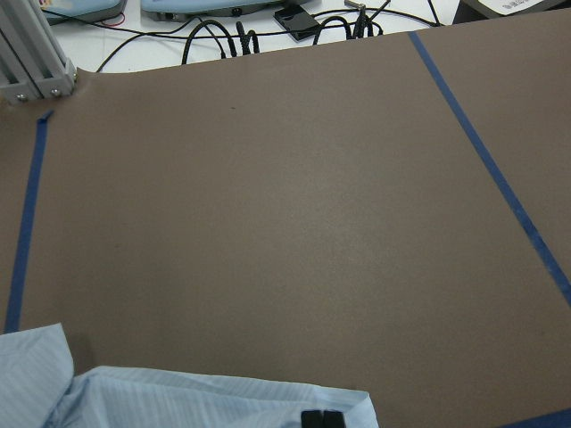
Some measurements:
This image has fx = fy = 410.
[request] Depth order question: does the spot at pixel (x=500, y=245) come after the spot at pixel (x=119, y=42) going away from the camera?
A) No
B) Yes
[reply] A
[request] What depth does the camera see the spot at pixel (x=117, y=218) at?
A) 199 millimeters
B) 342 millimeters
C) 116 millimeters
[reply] B
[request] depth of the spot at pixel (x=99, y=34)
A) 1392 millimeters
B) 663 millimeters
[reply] B
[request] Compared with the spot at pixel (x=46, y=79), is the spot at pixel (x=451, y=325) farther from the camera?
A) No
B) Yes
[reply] A
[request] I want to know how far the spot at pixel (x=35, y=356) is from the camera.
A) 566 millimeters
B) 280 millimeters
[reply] B
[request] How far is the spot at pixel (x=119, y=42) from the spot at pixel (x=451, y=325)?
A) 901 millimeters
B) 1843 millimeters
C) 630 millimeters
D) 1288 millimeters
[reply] C
